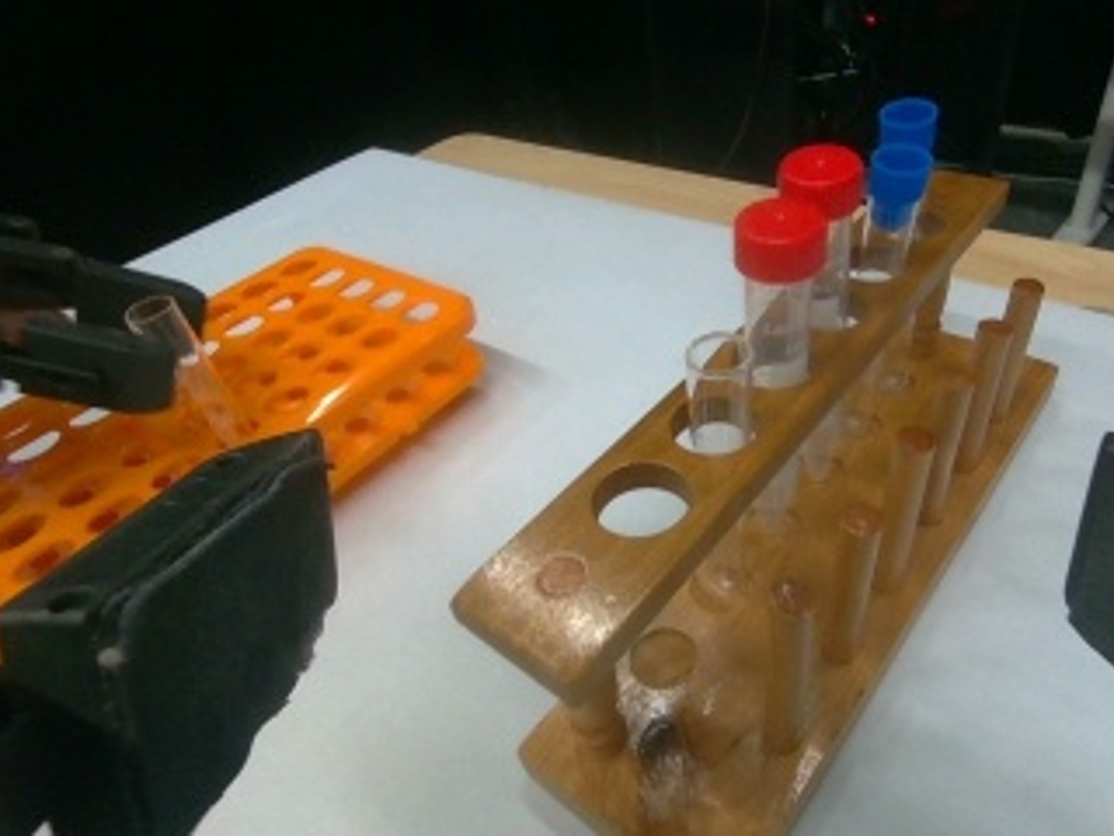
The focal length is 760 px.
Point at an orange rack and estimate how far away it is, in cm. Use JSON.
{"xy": [342, 357], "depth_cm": 30.4}
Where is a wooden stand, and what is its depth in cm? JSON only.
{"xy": [732, 736], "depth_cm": 19.9}
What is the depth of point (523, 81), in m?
1.571
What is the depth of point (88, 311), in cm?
25.7
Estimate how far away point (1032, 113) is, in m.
1.896
